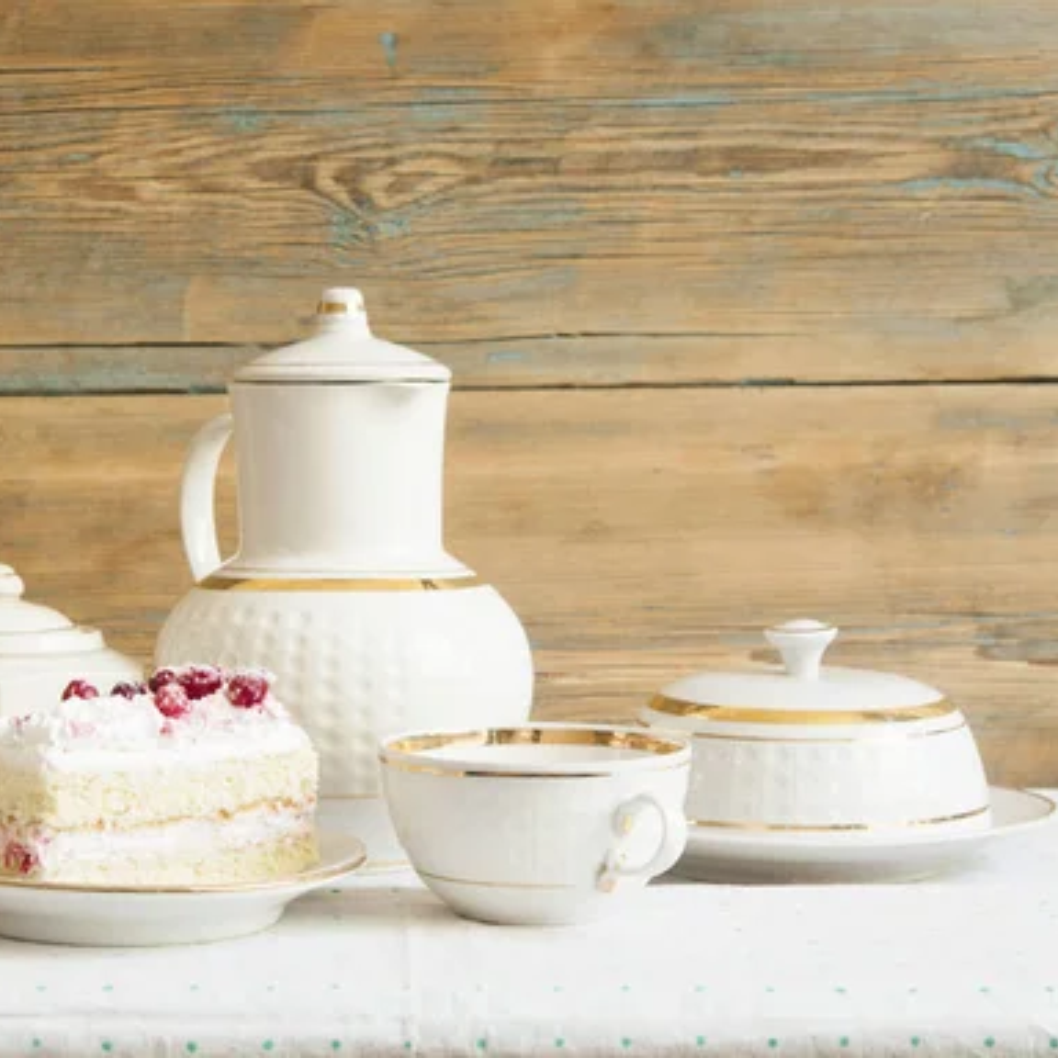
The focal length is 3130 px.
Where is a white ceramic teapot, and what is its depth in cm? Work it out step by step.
Pixel: (348, 560)
Opposite edges: (320, 301), (398, 858)
Apparent size = √((398 − 320)² + (858 − 301)²) = 562 px
Real size ≈ 21.8 cm
Distance = focal length × real size / apparent size = 3130 × 21.8 / 562 = 121.4 cm
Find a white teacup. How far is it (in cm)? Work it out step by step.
Pixel: (538, 816)
Opposite edges: (392, 814), (681, 819)
Apparent size = √((681 − 392)² + (819 − 814)²) = 289 px
Real size ≈ 9.9 cm
Distance = focal length × real size / apparent size = 3130 × 9.9 / 289 = 107.2 cm
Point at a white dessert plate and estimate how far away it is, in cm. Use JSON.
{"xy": [103, 905], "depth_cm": 103.6}
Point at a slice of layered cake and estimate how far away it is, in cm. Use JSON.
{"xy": [152, 783], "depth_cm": 108.0}
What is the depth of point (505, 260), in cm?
147.8
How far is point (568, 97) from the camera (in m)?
1.474
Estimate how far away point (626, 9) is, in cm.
147.4
